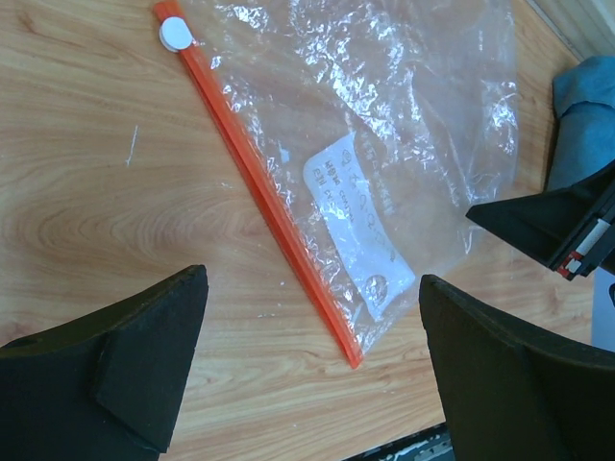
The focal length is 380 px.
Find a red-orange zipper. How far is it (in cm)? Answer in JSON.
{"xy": [242, 149], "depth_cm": 22.9}
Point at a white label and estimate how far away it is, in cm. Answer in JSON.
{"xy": [377, 268], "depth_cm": 30.7}
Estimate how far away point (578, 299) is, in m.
0.580
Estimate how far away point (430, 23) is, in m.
0.338
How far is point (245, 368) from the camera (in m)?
0.238
